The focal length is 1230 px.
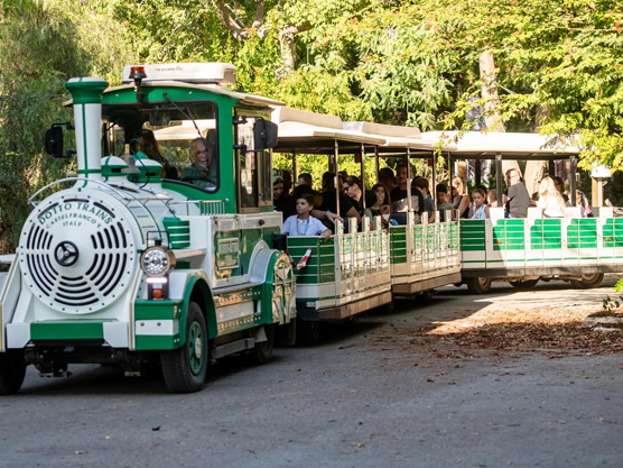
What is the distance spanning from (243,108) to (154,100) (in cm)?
102

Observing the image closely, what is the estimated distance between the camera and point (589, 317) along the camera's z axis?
1562cm

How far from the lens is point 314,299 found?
14.2 meters

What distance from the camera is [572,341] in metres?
13.8

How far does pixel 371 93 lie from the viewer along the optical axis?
1280 inches

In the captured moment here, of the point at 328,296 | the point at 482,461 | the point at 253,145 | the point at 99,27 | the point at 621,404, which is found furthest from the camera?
the point at 99,27

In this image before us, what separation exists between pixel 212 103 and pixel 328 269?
3268 mm

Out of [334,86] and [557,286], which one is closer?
[557,286]

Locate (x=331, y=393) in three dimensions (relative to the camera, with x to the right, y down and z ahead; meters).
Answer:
(0.16, 1.33, 10.23)

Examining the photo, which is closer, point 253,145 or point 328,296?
point 253,145

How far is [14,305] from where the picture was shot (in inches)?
407

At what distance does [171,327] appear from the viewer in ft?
32.4

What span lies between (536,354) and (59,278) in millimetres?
5236

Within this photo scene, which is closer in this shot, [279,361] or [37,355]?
[37,355]

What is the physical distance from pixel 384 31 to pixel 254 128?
1586 cm

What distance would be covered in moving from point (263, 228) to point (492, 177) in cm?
1467

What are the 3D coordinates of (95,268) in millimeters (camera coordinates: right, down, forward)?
(-1794, 289, 10178)

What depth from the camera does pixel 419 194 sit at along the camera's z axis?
19552 mm

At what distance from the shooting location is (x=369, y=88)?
31.7 meters

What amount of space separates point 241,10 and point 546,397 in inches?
1178

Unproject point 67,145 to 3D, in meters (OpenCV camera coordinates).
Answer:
(-4.60, -1.67, 23.09)

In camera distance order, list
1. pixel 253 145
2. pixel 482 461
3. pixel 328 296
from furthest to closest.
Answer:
pixel 328 296 > pixel 253 145 > pixel 482 461

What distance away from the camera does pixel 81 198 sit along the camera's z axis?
1023 cm
